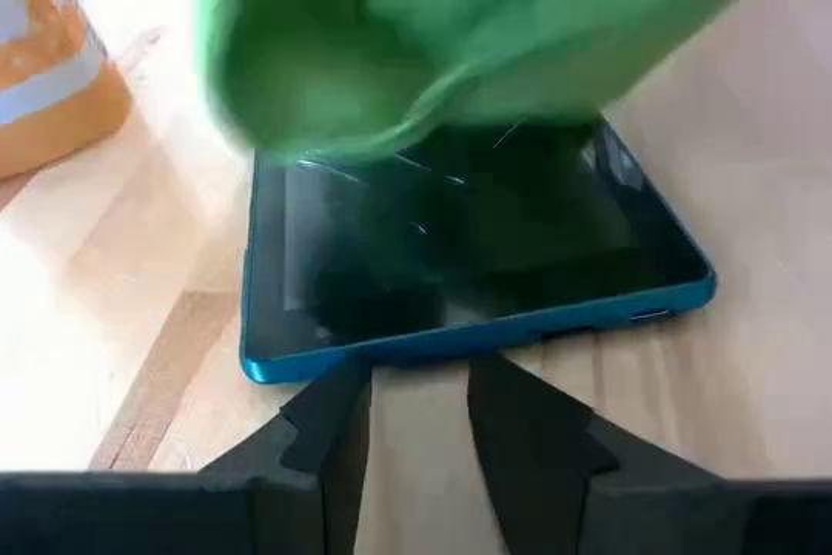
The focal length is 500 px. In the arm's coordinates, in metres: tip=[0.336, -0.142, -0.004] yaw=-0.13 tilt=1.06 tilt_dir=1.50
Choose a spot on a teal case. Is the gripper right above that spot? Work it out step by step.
Teal case: at (493, 230)
Going straight down, the gripper lands at: (421, 387)
Offset right in the picture ≈ 0.021 m
Offset up in the picture ≈ 0.038 m
Picture right, in the arm's axes = (cos(yaw), sin(yaw)) = (cos(-0.13), sin(-0.13)) = (0.992, -0.130)
Picture up, in the arm's axes = (-sin(yaw), cos(yaw)) = (0.130, 0.992)
Move = offset right * picture right + offset up * picture up = 0.021 * (0.992, -0.130) + 0.038 * (0.130, 0.992) = (0.026, 0.035) m
Goal = tip + move = (0.336, -0.142) + (0.026, 0.035) = (0.362, -0.107) m
Length of the move = sqrt(0.026^2 + 0.035^2) = 0.044 m
Lined up (within 0.02 m)? 0.044 >= 0.02, so no
